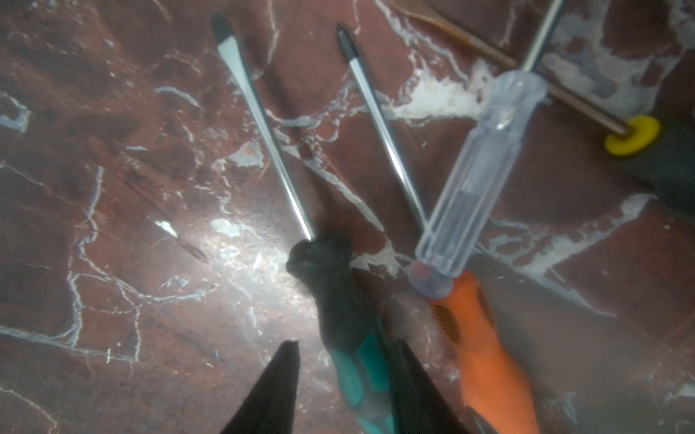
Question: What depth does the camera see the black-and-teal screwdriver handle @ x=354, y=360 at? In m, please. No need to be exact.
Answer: 0.09 metres.

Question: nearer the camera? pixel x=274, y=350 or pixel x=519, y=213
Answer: Pixel x=519, y=213.

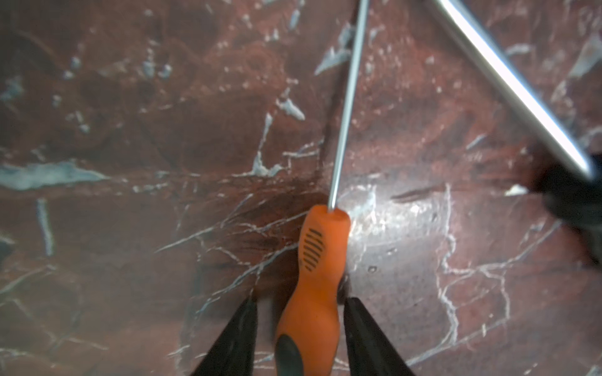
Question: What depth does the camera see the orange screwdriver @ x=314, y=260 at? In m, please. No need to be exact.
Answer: 0.08 metres.

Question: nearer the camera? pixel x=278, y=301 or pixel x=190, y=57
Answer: Pixel x=190, y=57.

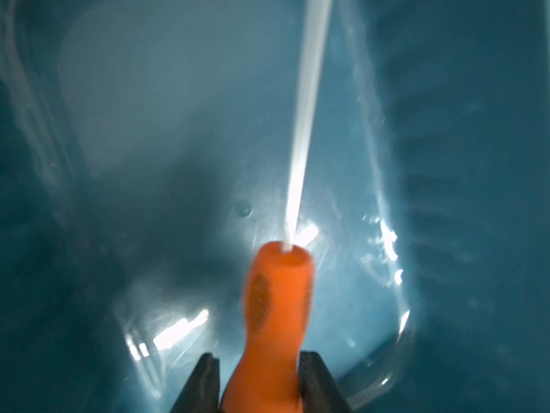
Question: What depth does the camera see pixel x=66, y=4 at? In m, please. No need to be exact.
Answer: 0.10 metres.

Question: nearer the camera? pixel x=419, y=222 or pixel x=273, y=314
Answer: Pixel x=273, y=314.

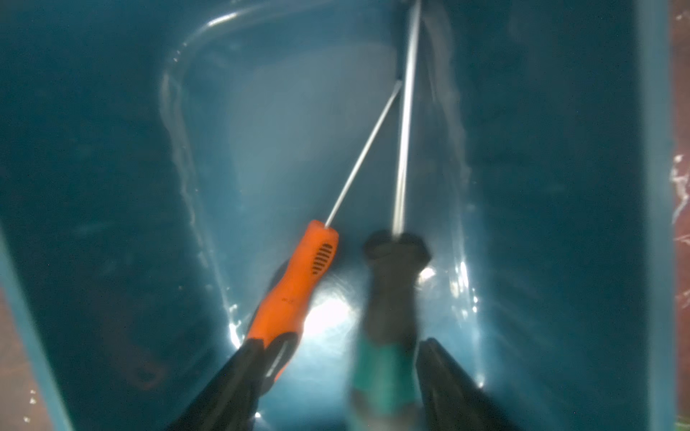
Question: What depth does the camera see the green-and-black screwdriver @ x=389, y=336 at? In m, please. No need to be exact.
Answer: 0.10 metres.

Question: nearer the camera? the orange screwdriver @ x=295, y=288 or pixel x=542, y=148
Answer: Pixel x=542, y=148.

